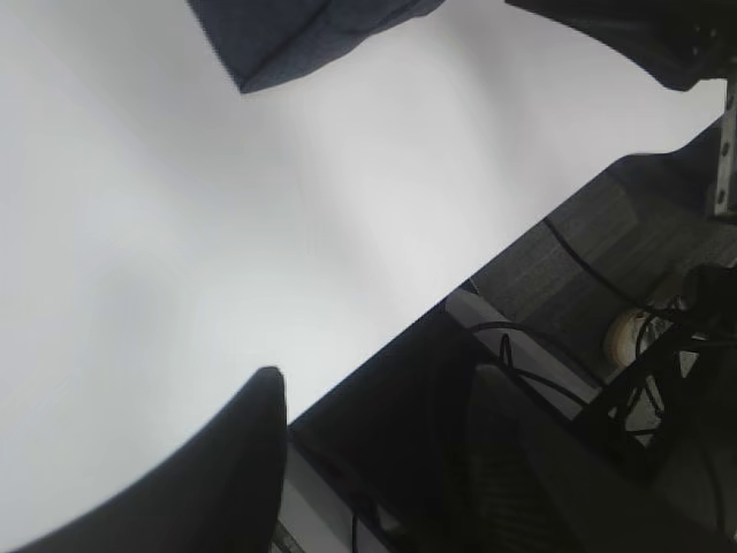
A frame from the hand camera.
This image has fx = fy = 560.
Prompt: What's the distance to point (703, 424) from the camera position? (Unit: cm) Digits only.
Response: 49.2

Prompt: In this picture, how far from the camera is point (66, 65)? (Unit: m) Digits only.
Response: 0.291

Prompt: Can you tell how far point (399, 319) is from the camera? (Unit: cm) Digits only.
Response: 37.4

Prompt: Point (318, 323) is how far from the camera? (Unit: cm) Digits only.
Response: 35.4

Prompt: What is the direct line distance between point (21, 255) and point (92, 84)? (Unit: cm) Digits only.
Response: 9.5

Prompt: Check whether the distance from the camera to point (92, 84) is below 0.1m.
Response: Nope

